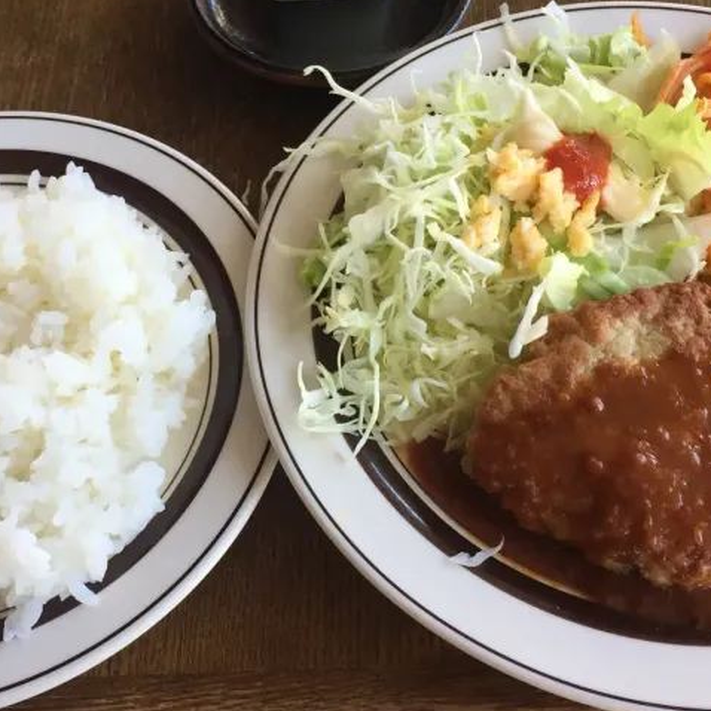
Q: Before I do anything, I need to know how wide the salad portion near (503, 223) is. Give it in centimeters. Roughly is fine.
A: 10 cm.
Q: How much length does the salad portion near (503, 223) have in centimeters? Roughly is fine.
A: 15 cm.
